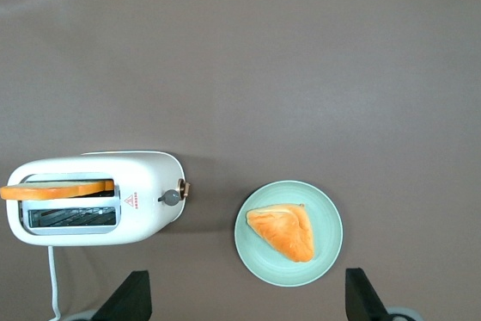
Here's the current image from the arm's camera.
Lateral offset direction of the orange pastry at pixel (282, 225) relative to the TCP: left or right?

right

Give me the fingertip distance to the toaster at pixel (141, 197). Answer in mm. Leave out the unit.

362

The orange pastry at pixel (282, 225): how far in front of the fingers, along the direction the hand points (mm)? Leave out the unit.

425

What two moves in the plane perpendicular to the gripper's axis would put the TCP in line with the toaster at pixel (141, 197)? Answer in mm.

left: 178, down: 50

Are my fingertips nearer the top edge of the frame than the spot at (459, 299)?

yes

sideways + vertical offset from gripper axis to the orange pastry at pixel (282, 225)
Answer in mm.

right: 27, down: 130

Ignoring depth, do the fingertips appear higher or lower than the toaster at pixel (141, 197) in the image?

lower

